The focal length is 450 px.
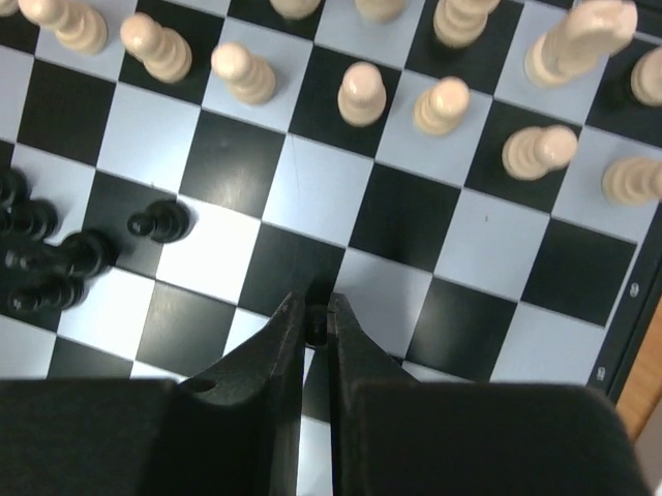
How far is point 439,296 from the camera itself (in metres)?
0.156

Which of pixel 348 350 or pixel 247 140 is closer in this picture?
pixel 348 350

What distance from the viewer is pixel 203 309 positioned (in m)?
0.163

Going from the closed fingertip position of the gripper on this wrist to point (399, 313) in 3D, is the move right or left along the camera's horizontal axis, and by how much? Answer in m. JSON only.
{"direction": "right", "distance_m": 0.029}

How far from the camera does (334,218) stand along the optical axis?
15.6 cm

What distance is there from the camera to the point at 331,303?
130 mm

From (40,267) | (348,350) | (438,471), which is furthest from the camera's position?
(40,267)

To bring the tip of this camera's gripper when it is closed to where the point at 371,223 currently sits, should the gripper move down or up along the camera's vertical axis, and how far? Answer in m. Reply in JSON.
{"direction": "up", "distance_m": 0.027}

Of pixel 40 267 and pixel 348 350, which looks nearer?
pixel 348 350

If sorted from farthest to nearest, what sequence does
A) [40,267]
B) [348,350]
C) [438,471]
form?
[40,267] → [348,350] → [438,471]

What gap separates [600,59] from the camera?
0.144 meters

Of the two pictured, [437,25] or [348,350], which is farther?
[437,25]

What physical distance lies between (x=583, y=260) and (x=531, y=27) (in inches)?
3.17

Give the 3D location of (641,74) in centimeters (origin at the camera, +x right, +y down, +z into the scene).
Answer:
(9.9, -5.5, 13.8)

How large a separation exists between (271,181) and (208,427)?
0.393 feet

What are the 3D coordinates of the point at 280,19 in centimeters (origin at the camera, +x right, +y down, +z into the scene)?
(-1.7, -7.8, 15.0)

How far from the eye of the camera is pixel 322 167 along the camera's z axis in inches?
6.07

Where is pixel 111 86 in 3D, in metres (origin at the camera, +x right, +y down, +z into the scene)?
(-0.078, -0.057, 0.157)

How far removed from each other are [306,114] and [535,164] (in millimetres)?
76

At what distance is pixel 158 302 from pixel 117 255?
23mm

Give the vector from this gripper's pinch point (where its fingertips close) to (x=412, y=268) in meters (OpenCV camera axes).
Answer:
(0.033, -0.012, 0.007)

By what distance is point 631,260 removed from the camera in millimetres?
151

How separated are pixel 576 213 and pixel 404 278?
62 mm

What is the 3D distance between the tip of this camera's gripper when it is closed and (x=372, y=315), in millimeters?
22

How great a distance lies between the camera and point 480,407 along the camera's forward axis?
0.032 metres

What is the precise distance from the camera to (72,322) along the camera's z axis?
167 mm
